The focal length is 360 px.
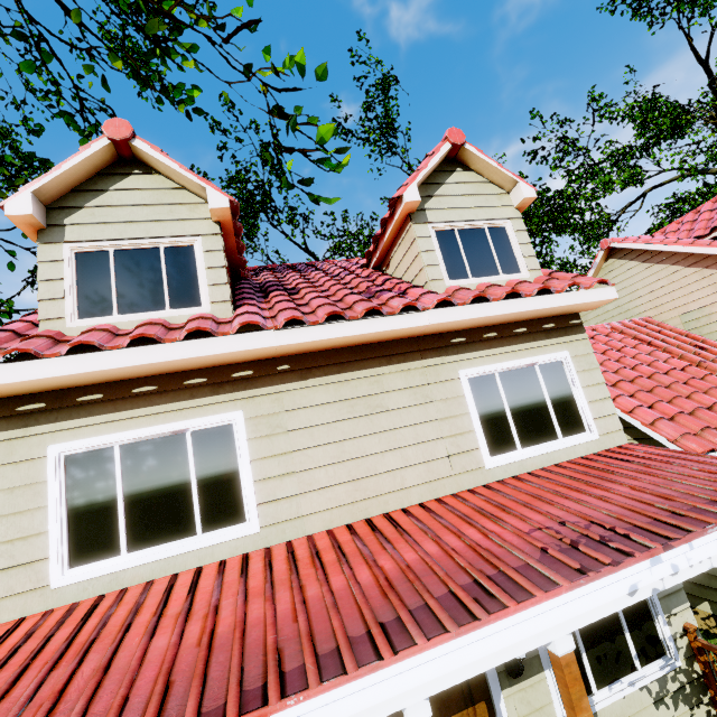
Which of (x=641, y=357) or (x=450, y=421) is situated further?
(x=641, y=357)

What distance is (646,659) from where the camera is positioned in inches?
186

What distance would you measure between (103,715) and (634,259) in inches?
604

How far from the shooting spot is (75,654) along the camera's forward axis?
2.78 meters

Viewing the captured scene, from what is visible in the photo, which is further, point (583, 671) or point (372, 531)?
point (583, 671)

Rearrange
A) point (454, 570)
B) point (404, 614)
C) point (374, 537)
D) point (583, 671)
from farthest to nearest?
1. point (583, 671)
2. point (374, 537)
3. point (454, 570)
4. point (404, 614)

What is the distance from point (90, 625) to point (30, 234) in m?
4.44

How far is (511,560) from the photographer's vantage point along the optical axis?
306 cm

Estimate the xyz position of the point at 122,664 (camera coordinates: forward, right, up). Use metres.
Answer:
(2.59, -1.70, -2.21)

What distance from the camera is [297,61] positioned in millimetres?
3623

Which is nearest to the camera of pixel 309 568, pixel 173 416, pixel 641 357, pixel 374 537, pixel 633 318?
pixel 309 568

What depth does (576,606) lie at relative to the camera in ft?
8.52

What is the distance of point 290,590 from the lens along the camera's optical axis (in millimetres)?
3146

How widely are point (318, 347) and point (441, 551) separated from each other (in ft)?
8.78

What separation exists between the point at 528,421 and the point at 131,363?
5195 mm

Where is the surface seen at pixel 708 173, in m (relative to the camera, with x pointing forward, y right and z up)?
(30.91, 30.18, 15.98)

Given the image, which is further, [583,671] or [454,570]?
[583,671]

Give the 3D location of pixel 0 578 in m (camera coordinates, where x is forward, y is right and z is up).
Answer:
(3.46, -3.45, -2.12)

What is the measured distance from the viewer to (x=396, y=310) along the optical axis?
464 centimetres

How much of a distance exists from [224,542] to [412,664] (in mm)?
2495

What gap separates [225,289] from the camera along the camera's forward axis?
4723mm

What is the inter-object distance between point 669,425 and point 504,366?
13.6ft

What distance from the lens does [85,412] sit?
3992 mm
